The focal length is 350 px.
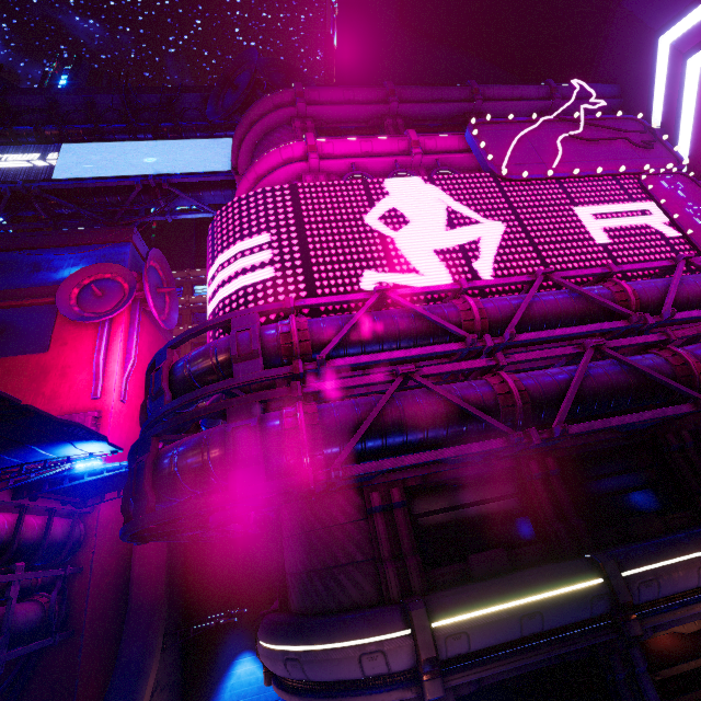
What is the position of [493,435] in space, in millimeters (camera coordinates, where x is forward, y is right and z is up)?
(8711, 3552, -2110)

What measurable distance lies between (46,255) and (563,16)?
47.0 meters

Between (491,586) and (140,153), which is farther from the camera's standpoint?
(140,153)

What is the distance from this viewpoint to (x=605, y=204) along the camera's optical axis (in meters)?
14.8

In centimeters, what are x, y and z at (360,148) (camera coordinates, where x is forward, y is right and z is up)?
(1684, 50, 971)

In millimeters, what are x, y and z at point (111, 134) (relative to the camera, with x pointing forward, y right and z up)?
(25109, -17145, 15497)

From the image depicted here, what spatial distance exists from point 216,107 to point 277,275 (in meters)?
18.4

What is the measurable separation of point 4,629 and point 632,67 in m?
38.9

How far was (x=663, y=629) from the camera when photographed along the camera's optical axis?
30.7 feet

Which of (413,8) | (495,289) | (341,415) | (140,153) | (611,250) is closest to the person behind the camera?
(341,415)

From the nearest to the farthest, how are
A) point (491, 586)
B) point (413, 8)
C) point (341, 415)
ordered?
point (341, 415) → point (491, 586) → point (413, 8)

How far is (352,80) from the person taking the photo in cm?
4862

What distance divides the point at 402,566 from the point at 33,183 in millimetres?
31283

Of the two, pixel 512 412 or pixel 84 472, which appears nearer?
pixel 512 412

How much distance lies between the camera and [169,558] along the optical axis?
17.2m

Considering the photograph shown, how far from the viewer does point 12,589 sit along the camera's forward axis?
1146cm

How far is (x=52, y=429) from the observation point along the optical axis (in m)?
8.60

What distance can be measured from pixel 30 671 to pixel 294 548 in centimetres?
1177

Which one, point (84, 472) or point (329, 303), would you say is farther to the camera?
point (84, 472)

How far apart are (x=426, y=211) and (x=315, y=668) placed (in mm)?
14464

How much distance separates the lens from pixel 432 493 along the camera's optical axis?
35.0 ft

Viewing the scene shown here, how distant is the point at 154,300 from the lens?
2233 centimetres

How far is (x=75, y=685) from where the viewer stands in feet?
43.3
